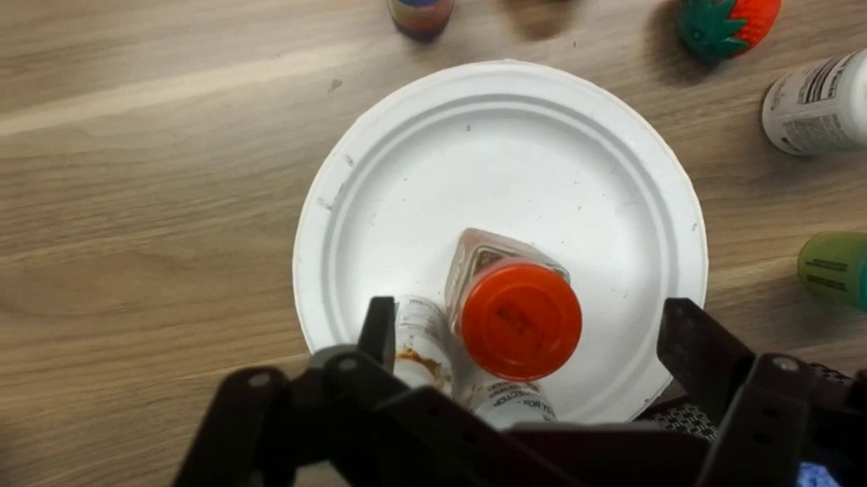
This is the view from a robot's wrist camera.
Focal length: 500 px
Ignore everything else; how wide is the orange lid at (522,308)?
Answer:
Around 4.3 cm across.
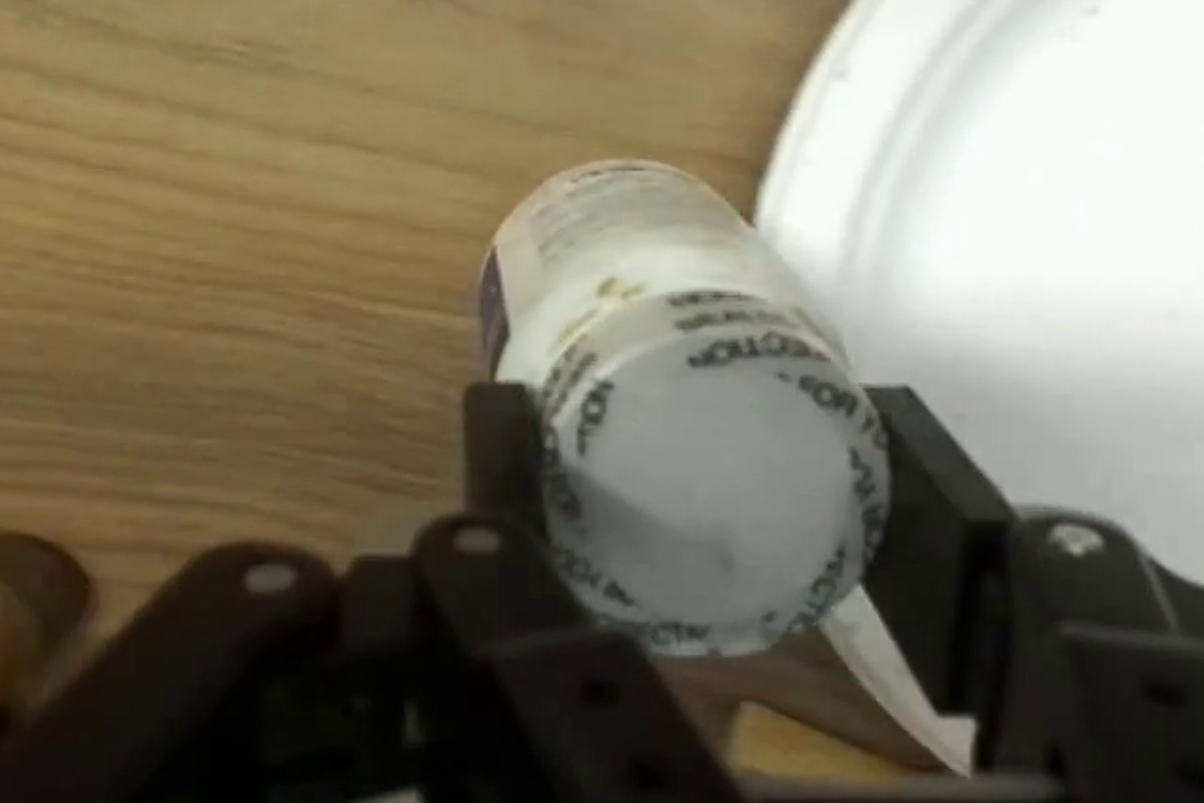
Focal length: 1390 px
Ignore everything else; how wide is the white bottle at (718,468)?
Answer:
Around 3.3 cm across.
